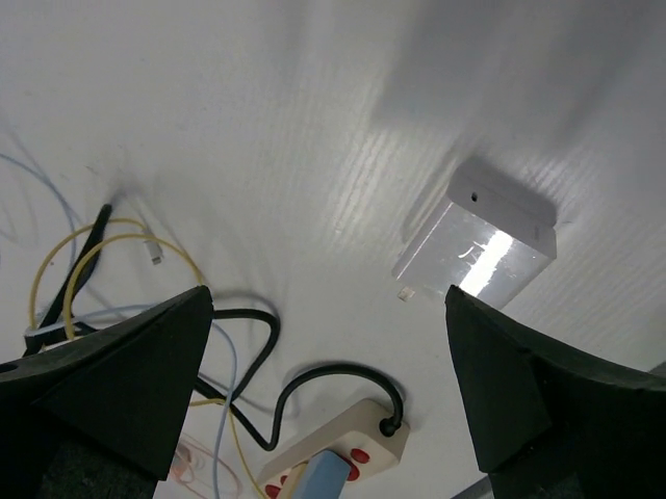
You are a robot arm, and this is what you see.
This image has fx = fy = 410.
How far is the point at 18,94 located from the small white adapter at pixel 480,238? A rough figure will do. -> Best guess: 13 inches.
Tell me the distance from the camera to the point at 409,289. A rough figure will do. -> I'd estimate 10 inches.
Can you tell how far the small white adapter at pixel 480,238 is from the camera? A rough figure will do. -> About 7 inches.
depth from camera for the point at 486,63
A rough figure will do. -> Roughly 7 inches.
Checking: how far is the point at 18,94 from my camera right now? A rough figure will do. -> The camera is 11 inches from the point at 18,94.
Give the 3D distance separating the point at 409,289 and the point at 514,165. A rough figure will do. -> approx 4 inches
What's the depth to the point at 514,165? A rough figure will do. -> Roughly 7 inches.
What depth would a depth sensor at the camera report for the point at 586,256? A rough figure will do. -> Its depth is about 8 inches.
